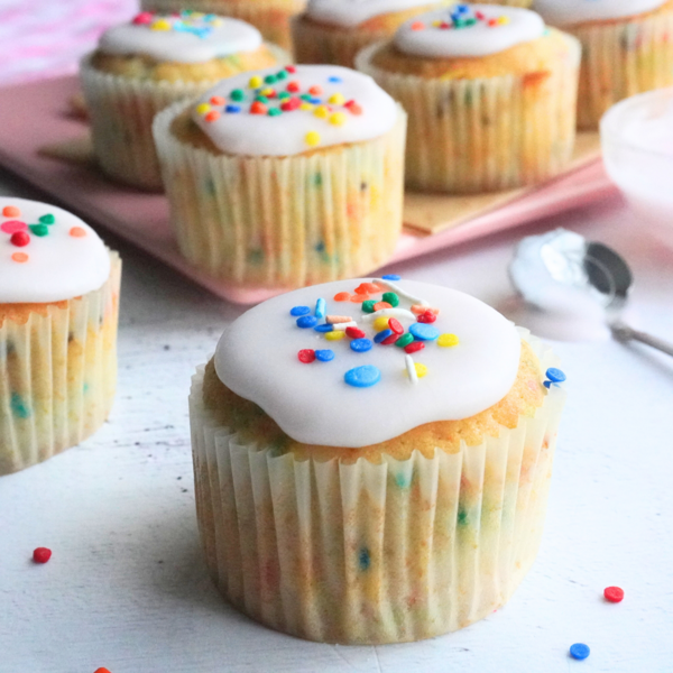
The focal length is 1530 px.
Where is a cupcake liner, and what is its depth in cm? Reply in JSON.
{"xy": [371, 528], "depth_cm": 26.8}
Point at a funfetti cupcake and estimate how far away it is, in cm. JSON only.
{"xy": [371, 459], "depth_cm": 26.4}
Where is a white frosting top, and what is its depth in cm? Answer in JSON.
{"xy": [397, 367], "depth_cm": 27.1}
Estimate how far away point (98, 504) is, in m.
0.322
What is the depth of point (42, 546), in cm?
30.9
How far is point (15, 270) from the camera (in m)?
0.319
